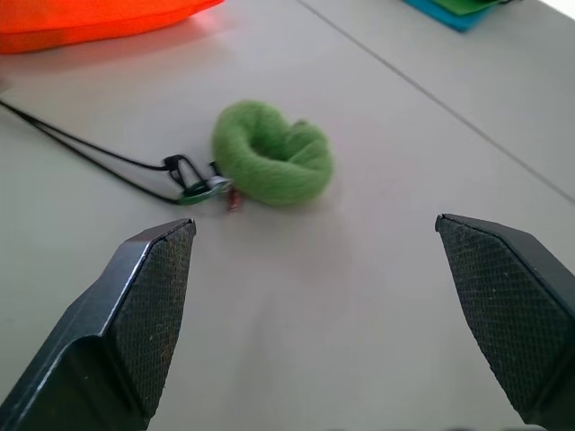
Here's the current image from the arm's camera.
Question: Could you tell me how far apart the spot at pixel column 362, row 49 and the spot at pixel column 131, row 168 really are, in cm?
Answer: around 23.9 centimetres

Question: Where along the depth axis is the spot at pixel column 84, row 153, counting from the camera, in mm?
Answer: around 176 millimetres

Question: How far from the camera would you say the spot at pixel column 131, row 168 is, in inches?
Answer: around 7.0 inches

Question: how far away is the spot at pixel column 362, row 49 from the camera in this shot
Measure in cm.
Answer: around 31.8 centimetres

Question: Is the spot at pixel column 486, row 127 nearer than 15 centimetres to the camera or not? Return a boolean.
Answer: false

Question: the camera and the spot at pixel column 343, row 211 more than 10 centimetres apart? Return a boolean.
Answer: true

